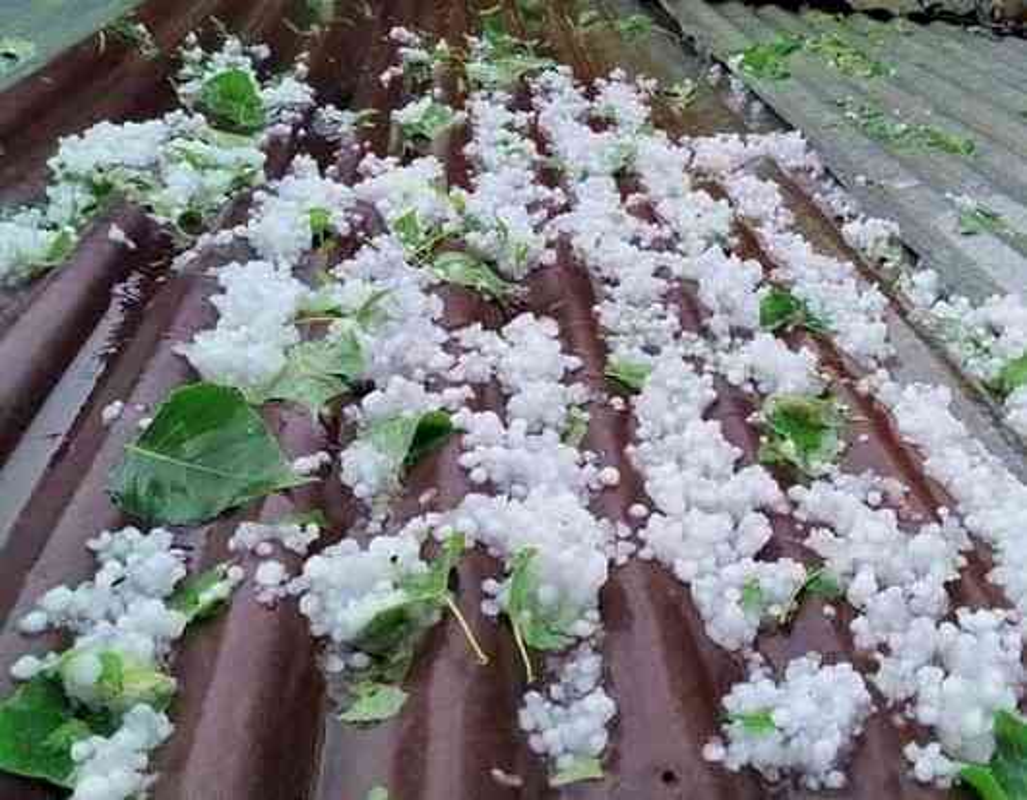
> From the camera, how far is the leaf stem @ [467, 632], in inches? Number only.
30.0
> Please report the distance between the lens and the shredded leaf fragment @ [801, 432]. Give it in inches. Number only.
36.3
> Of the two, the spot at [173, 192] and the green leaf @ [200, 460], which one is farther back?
spot at [173, 192]
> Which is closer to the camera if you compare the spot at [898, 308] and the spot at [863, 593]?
spot at [863, 593]
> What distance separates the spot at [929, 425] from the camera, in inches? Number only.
36.8
